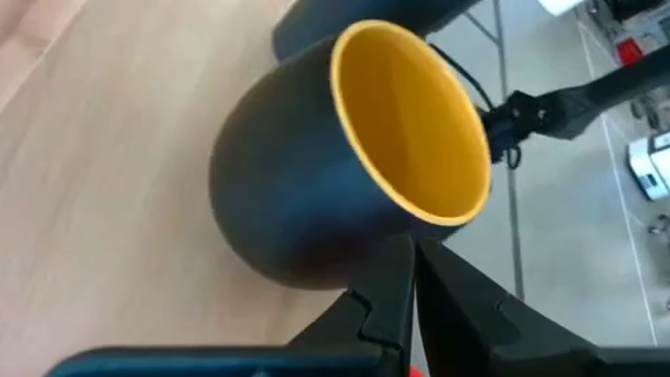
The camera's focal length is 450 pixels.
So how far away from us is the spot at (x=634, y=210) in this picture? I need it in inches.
155.5 inches, roughly.
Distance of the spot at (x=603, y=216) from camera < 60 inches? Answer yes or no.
No.
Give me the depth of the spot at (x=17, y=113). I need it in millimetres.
189 millimetres from the camera.
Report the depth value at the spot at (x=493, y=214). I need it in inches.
It's 93.4 inches away.
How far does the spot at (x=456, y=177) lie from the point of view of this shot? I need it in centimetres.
I'd say 19.9 centimetres.
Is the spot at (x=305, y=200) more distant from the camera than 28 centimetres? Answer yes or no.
No.
